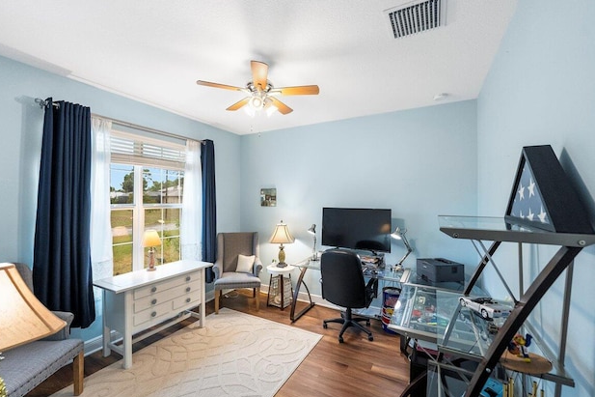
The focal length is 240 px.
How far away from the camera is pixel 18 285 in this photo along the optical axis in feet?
2.90

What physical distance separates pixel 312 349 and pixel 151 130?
10.1ft

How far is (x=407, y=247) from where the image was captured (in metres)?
2.96

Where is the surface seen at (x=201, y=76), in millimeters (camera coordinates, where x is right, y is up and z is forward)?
(-896, 1129, 2261)

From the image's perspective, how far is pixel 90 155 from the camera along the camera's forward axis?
2.35m

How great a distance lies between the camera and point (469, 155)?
2.77 meters

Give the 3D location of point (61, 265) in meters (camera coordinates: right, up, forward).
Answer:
(-2.08, -0.59, 2.13)

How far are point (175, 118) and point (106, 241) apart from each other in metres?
1.74

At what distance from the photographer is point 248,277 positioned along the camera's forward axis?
333cm

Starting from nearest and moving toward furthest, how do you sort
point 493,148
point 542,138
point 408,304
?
1. point 542,138
2. point 408,304
3. point 493,148

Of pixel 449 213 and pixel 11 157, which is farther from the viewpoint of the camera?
pixel 449 213

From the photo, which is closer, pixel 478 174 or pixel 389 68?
pixel 389 68

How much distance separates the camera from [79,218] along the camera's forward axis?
7.49 ft

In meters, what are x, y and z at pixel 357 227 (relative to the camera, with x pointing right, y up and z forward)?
(0.77, -0.37, 3.16)

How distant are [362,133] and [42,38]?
10.4 ft

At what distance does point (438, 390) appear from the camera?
1099 millimetres

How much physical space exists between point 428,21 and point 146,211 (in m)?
3.34

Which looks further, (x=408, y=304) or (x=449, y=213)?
(x=449, y=213)

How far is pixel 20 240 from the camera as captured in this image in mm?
2045

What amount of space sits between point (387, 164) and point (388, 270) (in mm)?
1332

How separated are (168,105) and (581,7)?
11.1ft

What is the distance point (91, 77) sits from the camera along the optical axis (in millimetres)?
2305

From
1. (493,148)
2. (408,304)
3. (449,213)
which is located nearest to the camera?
(408,304)
